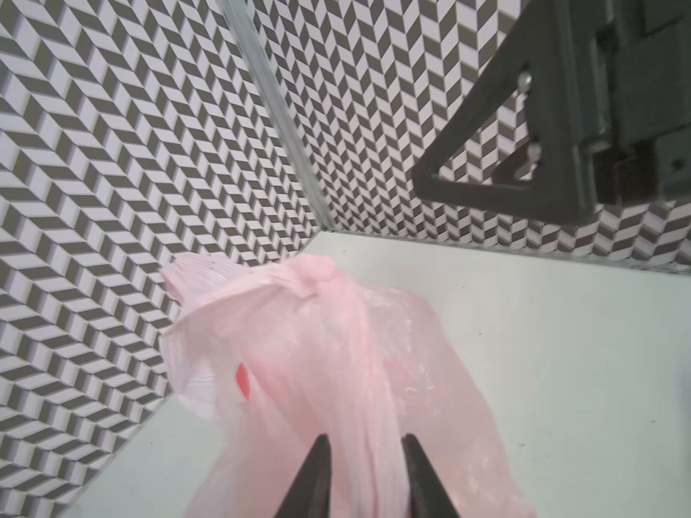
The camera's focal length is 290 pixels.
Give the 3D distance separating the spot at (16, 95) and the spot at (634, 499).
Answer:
75.2 centimetres
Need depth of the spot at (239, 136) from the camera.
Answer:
58.7 centimetres
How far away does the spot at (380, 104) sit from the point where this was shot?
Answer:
51.0 centimetres
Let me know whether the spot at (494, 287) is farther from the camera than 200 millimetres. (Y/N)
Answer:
Y
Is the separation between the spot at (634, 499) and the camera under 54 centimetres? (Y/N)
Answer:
Y
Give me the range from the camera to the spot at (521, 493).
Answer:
25.7 centimetres
